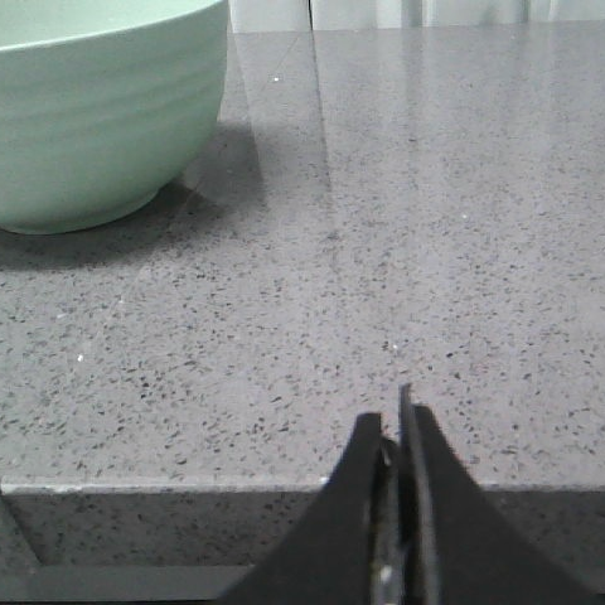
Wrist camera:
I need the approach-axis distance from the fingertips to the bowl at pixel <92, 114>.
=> 6.3 in
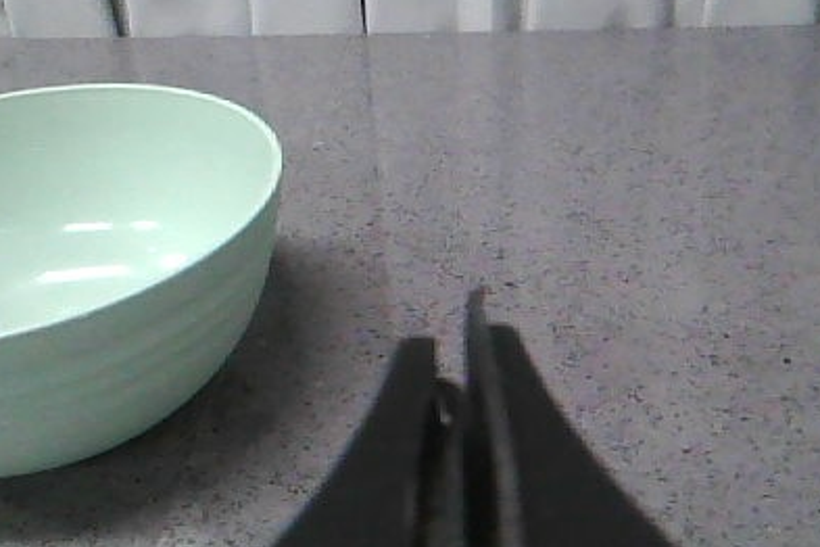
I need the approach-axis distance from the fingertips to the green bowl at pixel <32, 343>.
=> 6.5 in
